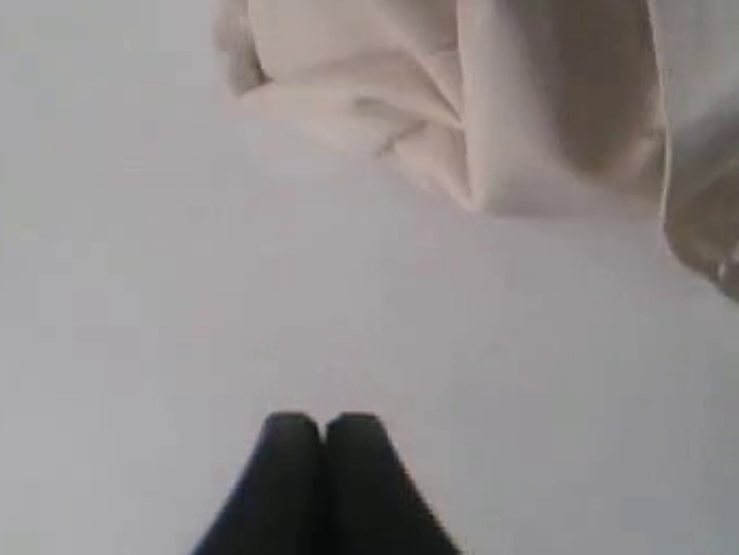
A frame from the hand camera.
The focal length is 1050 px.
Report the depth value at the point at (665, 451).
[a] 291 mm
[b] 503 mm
a
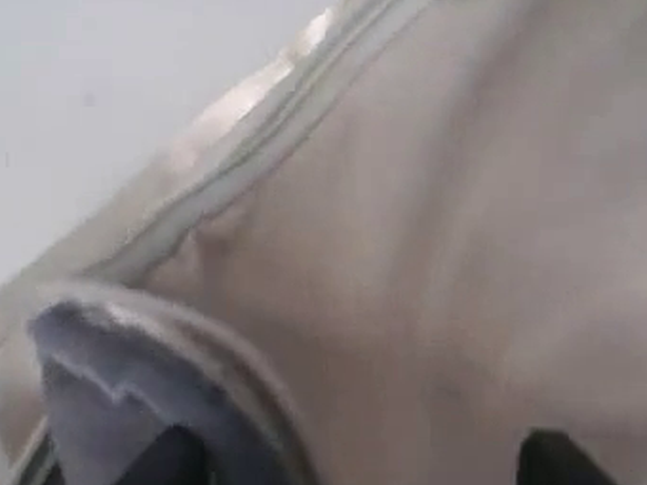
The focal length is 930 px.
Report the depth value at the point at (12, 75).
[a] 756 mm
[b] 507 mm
b
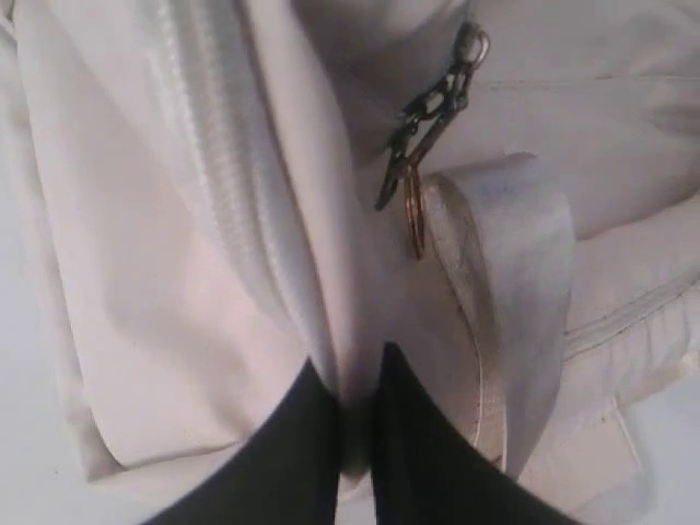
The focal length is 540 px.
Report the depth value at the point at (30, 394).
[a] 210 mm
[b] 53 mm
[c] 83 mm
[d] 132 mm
a
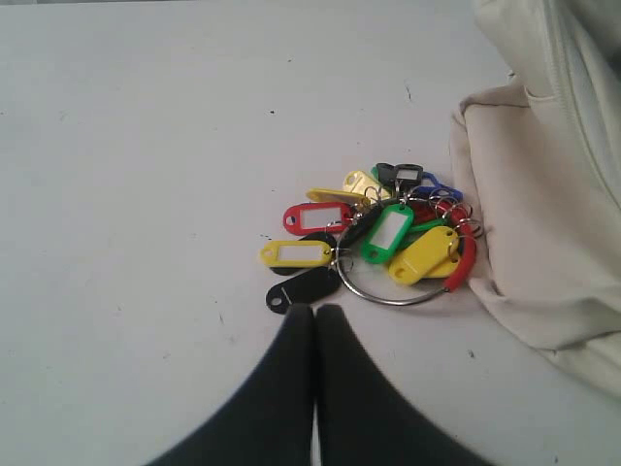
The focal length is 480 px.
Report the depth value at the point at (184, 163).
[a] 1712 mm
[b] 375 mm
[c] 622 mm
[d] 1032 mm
b
